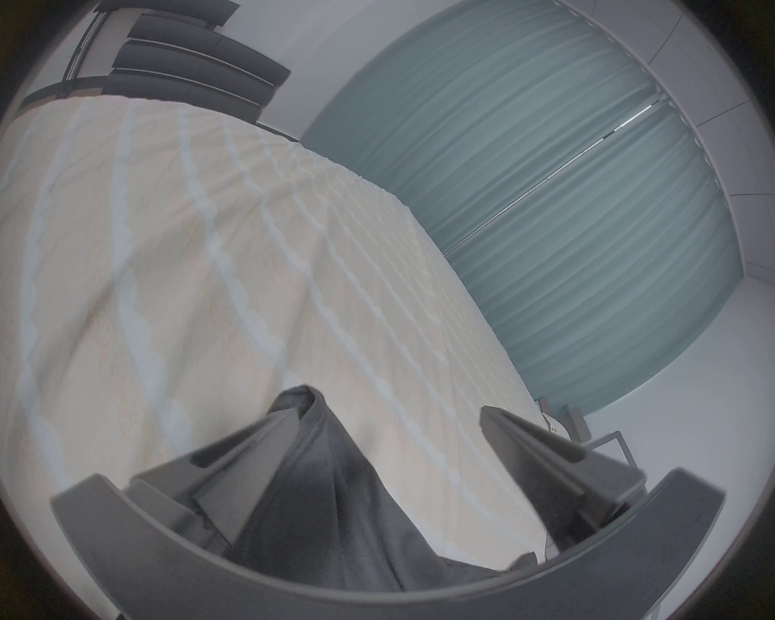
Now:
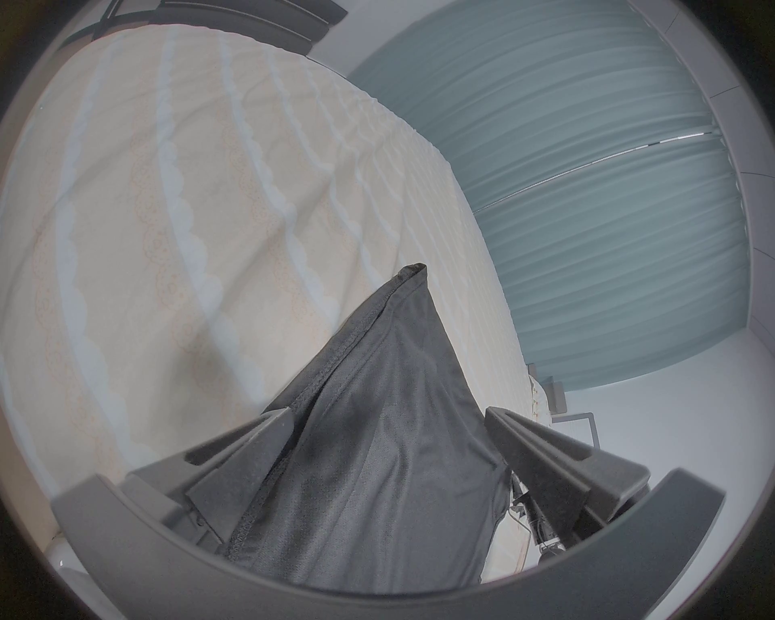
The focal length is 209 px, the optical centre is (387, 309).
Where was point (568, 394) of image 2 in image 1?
[588, 417]
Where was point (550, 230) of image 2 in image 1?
[530, 253]
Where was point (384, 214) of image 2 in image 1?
[258, 304]
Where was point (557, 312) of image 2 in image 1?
[557, 337]
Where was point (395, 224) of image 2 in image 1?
[284, 317]
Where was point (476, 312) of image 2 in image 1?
[468, 392]
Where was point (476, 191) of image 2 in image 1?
[445, 230]
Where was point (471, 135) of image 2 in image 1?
[428, 174]
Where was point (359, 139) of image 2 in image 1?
[239, 188]
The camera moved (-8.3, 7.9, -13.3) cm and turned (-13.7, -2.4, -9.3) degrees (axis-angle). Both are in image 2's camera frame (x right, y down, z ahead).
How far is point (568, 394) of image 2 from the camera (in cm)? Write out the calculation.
Match in image 1: (588, 417)
Lens distortion: too large to triangulate
Estimated depth ≈ 138.0 cm
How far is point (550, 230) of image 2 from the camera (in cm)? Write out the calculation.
Match in image 1: (530, 253)
Lens distortion: too large to triangulate
Estimated depth ≈ 112.0 cm
